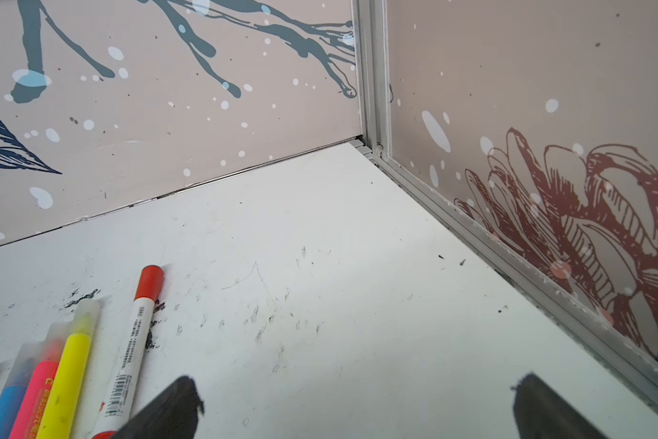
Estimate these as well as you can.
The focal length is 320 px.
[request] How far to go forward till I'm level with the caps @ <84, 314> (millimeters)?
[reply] 140
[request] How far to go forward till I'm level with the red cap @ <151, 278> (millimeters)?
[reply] 171
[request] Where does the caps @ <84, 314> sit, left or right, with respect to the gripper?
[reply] left
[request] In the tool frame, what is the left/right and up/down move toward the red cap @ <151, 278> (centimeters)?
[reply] left 18.2; down 9.7
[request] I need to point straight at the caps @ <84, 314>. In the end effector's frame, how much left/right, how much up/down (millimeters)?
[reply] left 223; down 107
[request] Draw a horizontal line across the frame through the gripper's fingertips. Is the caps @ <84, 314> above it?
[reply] yes
